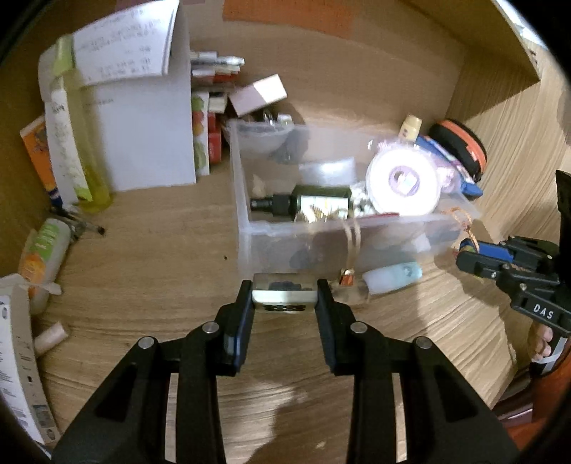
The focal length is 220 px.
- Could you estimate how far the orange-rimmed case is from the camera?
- About 315 mm.
